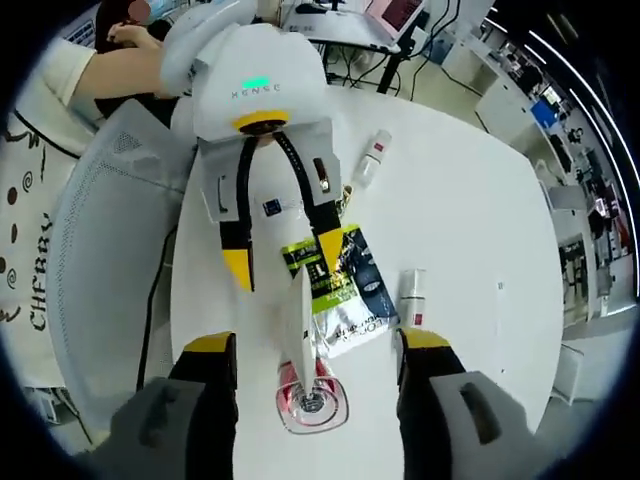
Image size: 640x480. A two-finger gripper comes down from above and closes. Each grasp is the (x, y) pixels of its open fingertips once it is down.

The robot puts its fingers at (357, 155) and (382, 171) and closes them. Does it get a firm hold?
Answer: Yes

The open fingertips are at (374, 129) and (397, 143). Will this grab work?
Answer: No

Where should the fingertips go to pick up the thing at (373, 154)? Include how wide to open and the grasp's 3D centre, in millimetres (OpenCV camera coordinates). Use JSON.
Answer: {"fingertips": [[360, 151], [385, 164]], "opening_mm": 50, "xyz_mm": [98, -143, 338]}

